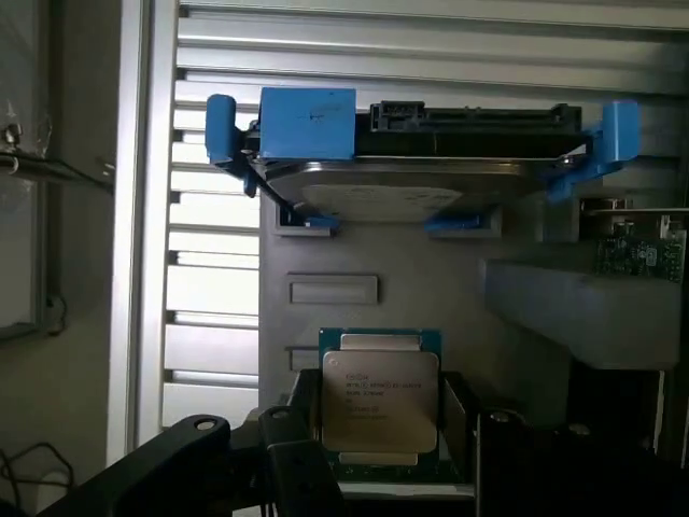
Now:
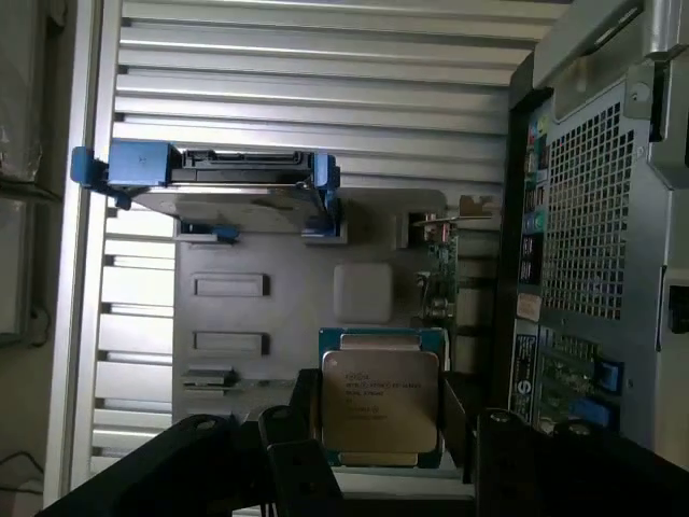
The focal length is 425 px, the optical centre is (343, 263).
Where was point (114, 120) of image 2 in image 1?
[175, 77]
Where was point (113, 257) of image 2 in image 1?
[177, 254]
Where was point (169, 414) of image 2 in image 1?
hidden
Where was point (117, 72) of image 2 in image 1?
[178, 15]
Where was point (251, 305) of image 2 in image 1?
[358, 314]
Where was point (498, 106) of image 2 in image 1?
[672, 57]
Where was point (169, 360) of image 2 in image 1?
[253, 381]
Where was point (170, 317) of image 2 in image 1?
[253, 328]
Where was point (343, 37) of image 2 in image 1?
out of view
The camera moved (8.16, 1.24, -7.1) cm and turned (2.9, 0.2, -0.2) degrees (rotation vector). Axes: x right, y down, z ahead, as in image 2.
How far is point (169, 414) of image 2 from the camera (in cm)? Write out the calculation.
Match in image 1: hidden, so can't triangulate
Depth by eye ~ 34.7 cm
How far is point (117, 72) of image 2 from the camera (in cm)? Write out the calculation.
Match in image 1: (178, 15)
Lens distortion: small
Without the rotation = (178, 15) rotated by (-2.9, -0.2, 0.2) degrees = (182, 42)
Parallax in x = 182 - 117 = 65 px
Pixels from centre = 182 - 343 = -161 px
Depth = (focal length * move right - pixels from centre * move ahead) / parallax = (425 * 8.16 - (-161) * (-7.1)) / 65 = (3468 - 1143.1) / 65 = 2324.9 / 65 = 35.8 cm
